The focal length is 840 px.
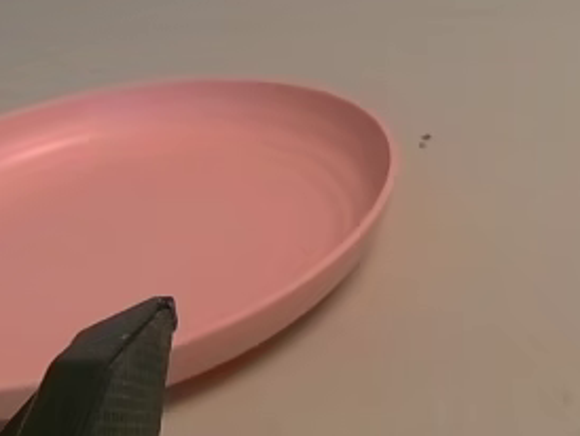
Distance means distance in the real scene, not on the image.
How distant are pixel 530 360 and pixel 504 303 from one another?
0.98 inches

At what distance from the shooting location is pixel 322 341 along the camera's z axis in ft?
0.757

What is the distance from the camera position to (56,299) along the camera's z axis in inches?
10.42

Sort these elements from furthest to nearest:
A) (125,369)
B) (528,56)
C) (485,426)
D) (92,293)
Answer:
1. (528,56)
2. (92,293)
3. (485,426)
4. (125,369)

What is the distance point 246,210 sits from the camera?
0.970 feet

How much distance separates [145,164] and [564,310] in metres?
0.183

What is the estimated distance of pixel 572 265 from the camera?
0.242 m

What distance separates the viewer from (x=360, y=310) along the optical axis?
240 mm

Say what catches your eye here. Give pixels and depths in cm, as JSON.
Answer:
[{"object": "pink plate", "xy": [87, 242], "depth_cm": 29.4}]

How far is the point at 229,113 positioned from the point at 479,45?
0.132 meters

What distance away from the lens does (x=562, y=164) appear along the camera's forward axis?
0.292 metres

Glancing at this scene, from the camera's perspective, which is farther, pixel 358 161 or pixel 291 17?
pixel 291 17

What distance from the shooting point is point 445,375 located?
0.697 feet

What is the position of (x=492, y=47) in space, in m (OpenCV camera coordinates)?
(0.096, -0.081, 0.396)

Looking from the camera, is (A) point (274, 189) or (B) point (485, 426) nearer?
(B) point (485, 426)

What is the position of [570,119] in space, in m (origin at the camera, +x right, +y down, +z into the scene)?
(0.109, -0.038, 0.319)

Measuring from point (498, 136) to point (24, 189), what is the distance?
0.599 ft

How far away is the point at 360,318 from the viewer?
0.776 feet
